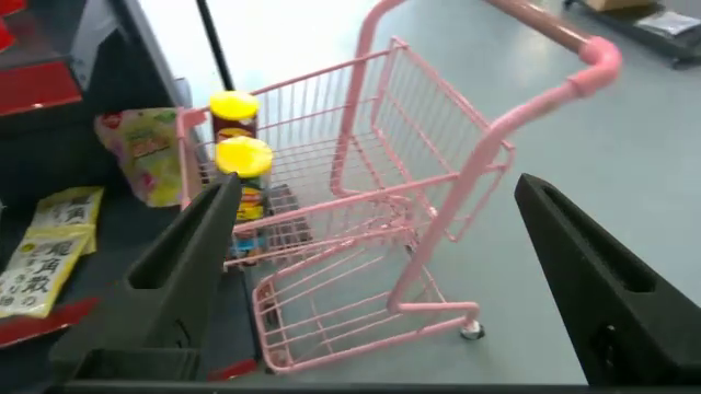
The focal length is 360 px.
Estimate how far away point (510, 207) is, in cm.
144.7
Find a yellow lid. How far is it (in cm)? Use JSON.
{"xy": [244, 153], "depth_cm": 43.3}
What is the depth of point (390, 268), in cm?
124.8
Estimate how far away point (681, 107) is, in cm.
187.3
